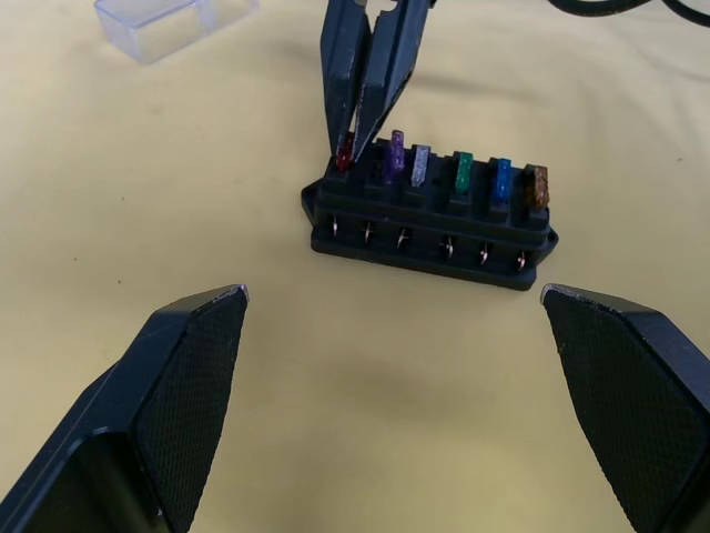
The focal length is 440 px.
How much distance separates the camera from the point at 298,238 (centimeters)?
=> 20.1 cm
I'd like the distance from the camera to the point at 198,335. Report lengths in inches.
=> 2.9 in
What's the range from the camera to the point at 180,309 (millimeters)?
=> 77 mm
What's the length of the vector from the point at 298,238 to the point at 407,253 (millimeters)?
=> 51 mm
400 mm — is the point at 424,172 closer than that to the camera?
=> yes
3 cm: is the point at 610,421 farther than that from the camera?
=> yes
